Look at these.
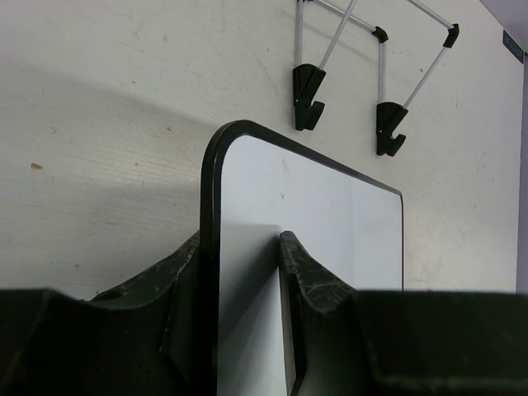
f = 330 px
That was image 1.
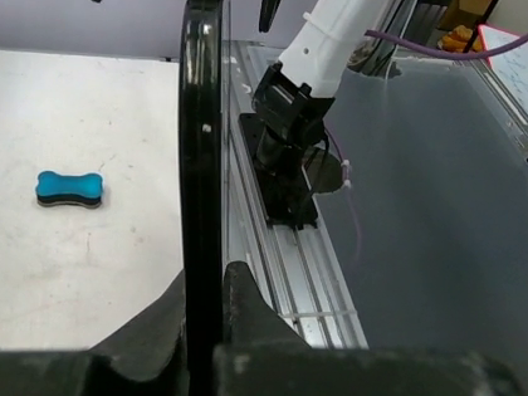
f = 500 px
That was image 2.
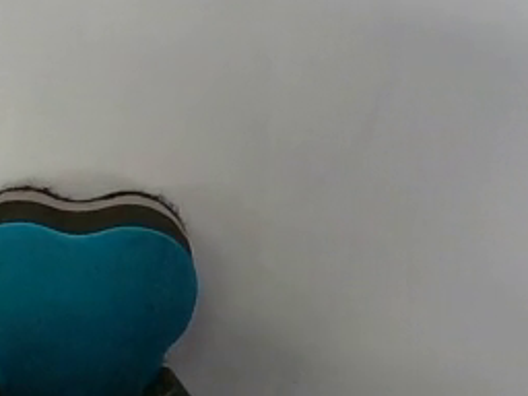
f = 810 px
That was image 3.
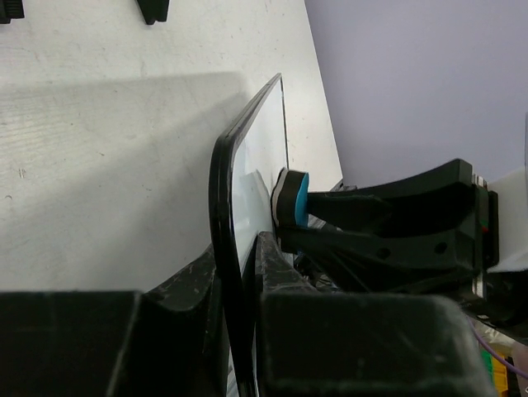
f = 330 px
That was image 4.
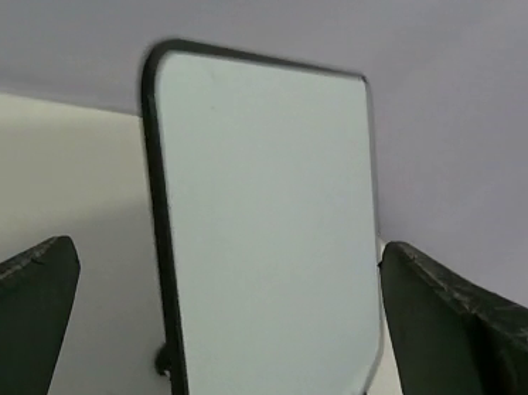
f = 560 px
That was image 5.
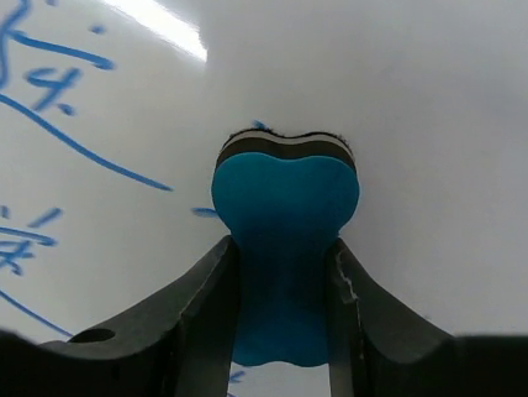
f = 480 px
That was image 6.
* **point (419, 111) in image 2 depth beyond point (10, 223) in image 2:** 359 millimetres.
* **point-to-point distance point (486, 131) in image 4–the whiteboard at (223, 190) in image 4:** 745 millimetres.
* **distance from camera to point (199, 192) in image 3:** 172 millimetres.
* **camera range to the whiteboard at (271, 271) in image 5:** 308 millimetres.
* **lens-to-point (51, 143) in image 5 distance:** 450 millimetres.
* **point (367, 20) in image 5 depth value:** 727 millimetres.
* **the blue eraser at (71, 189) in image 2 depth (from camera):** 553 millimetres.
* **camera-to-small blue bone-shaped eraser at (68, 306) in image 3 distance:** 118 millimetres.
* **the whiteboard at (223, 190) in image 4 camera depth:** 93 millimetres.
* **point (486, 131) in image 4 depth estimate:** 651 millimetres.
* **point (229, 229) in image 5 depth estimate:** 258 millimetres.
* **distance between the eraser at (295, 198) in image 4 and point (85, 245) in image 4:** 184 millimetres.
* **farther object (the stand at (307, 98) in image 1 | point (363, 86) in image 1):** Point (363, 86) in image 1.
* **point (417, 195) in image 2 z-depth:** 735 millimetres.
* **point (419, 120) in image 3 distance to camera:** 168 millimetres.
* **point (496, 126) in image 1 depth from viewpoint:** 645 millimetres.
